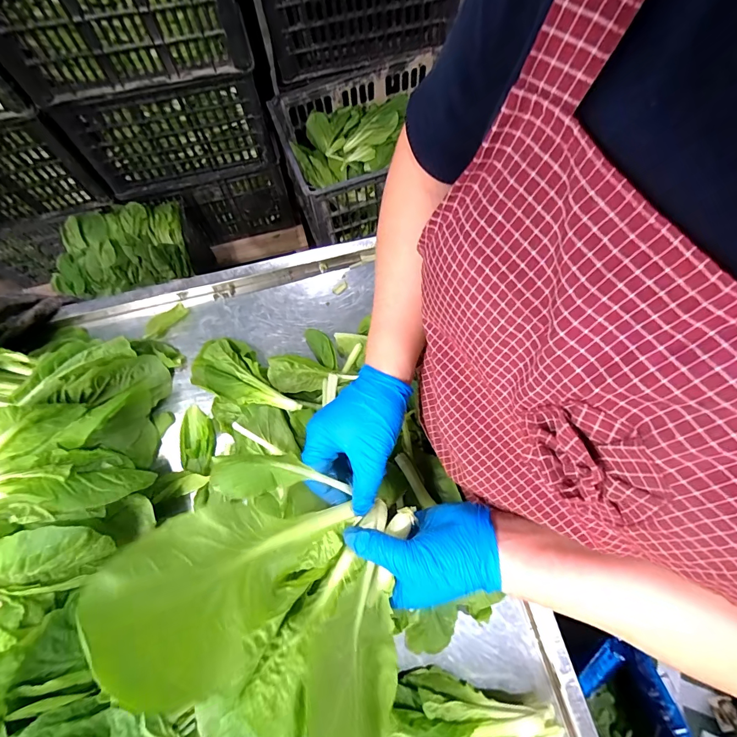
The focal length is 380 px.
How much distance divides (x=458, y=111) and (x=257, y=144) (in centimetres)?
106.5

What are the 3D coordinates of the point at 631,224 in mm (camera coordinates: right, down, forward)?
(101, -55, 147)

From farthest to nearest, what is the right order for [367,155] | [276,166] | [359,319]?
1. [276,166]
2. [367,155]
3. [359,319]

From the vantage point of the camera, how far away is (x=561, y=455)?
8.39 inches

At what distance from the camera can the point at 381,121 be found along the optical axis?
0.98 metres

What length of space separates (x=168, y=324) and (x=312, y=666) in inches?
18.07

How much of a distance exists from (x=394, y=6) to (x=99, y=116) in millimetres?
772

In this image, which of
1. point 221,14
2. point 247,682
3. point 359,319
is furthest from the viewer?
point 221,14

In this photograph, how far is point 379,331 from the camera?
1.137 ft

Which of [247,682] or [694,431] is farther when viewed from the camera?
[247,682]

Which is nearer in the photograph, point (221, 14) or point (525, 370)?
point (525, 370)

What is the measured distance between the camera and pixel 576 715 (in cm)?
41.0

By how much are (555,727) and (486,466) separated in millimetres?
321

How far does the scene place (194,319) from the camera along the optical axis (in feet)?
1.83

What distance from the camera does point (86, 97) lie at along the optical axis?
2.939 feet

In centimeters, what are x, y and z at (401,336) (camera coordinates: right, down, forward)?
(3.0, -2.8, 34.5)

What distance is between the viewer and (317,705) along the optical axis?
245 millimetres

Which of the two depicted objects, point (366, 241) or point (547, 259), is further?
point (366, 241)

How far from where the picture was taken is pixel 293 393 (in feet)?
1.62

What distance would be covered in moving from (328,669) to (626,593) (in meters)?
0.21

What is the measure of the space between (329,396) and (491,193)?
0.35m

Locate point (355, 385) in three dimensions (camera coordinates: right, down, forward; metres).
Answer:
(-0.012, 0.015, 0.355)

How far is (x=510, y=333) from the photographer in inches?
8.43
